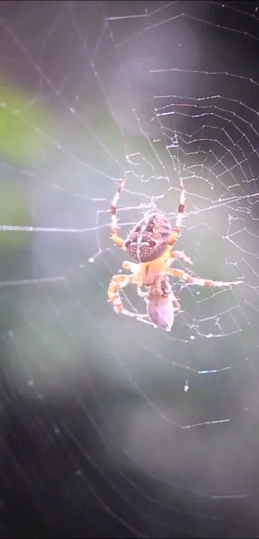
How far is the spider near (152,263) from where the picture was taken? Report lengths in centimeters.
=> Roughly 14.3 centimeters from the viewpoint.
